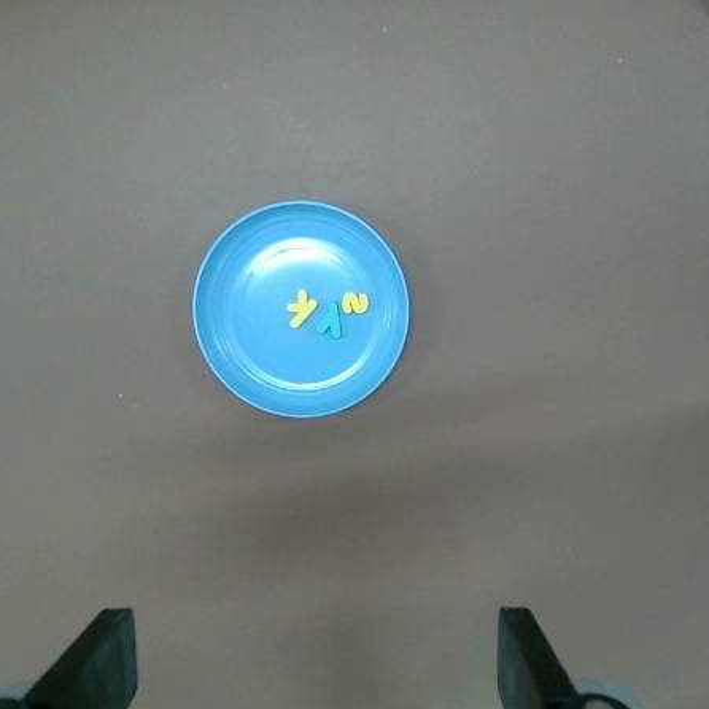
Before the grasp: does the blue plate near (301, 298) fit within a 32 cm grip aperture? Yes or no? yes
